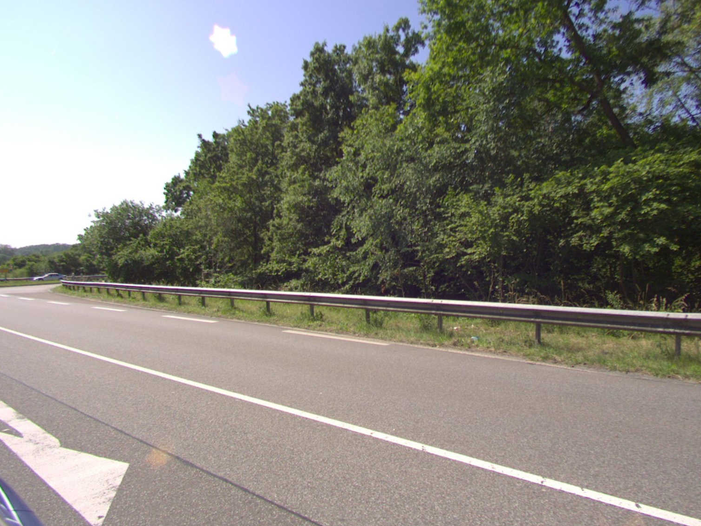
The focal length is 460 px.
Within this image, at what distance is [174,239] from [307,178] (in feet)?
103

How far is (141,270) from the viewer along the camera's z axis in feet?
159

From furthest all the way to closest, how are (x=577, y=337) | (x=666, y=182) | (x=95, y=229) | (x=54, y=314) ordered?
(x=95, y=229) > (x=54, y=314) > (x=666, y=182) > (x=577, y=337)

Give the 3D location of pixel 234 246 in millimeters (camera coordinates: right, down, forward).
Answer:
(-9029, -1227, 36563)

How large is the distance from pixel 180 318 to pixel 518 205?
33.4ft

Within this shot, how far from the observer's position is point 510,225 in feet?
41.3

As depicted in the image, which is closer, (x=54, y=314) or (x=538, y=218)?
(x=538, y=218)

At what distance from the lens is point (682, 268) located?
38.2ft

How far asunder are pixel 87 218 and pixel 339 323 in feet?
163

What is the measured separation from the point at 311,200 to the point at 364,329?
13.2 metres

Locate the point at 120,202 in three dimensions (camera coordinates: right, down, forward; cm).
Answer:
(-2479, -633, 5119)

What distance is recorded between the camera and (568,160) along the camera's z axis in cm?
1530

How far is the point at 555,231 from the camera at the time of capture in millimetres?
13881

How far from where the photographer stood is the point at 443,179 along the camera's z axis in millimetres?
15278

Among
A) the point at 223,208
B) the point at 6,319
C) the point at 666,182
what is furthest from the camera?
the point at 223,208

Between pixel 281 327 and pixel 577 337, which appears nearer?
pixel 577 337

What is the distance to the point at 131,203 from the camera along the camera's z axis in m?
51.2

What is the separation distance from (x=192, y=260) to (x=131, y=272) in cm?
796

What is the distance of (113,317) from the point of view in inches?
589

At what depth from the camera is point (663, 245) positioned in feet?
30.8

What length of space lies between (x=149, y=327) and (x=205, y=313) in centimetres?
298

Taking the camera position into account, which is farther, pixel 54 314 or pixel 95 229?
pixel 95 229

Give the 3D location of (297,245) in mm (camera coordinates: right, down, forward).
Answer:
(-2947, -951, 26058)
